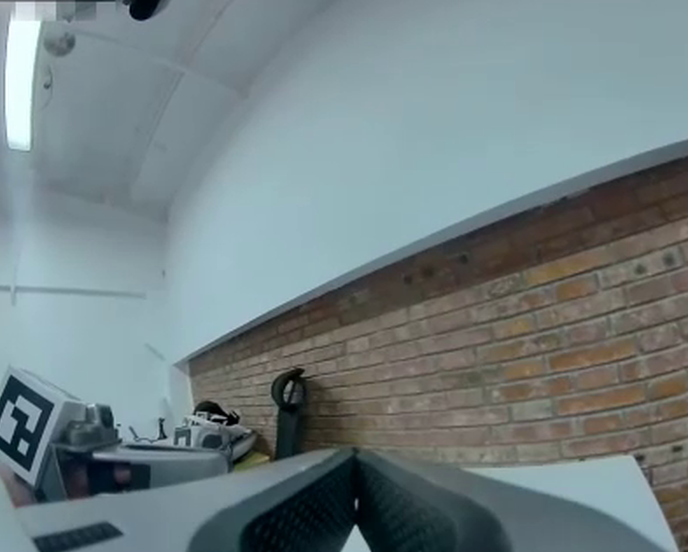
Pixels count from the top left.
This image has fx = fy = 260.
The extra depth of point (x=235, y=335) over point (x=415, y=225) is 0.74m.
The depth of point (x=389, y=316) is 0.86m.
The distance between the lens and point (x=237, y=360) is 1.51m.
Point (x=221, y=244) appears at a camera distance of 1.49m.
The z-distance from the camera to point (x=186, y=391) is 2.03m.
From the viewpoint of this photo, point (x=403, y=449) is 0.74m away.
